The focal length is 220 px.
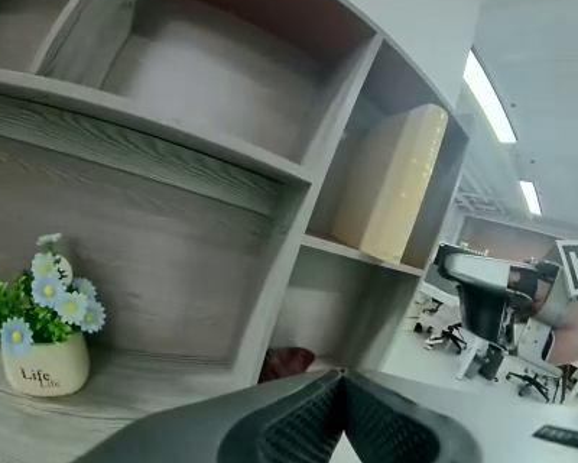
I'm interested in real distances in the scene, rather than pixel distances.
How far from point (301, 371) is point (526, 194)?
4.435 m

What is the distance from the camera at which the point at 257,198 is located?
1.116ft

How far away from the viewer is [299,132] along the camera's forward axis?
0.342 meters

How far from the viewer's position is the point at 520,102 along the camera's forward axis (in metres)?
1.286

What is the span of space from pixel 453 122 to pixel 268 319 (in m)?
0.437

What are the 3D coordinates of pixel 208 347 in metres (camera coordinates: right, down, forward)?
(-0.154, 0.204, 0.369)

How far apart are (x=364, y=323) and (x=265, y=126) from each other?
42.8 cm

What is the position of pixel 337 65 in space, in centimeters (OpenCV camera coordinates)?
(6.1, -26.3, 30.1)

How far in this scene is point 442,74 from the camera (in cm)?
41.5

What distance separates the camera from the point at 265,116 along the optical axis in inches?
12.91

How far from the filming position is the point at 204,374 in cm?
33.3

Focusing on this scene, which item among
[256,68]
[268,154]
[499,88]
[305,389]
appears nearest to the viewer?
[305,389]

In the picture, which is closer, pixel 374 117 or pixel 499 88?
pixel 374 117

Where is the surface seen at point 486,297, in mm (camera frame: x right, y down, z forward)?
(226, 74, 179)

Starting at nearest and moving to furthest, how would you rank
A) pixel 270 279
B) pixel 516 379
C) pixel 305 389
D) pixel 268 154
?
pixel 305 389 < pixel 268 154 < pixel 270 279 < pixel 516 379

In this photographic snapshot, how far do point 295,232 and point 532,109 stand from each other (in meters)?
2.929

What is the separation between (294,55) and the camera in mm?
318

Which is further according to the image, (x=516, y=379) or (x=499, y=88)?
(x=516, y=379)

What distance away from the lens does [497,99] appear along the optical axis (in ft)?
3.796

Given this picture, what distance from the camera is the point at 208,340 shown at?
0.367m

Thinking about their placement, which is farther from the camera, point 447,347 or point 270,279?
point 447,347

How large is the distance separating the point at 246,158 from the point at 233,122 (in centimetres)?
12.1

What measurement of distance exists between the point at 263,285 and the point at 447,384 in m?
2.578
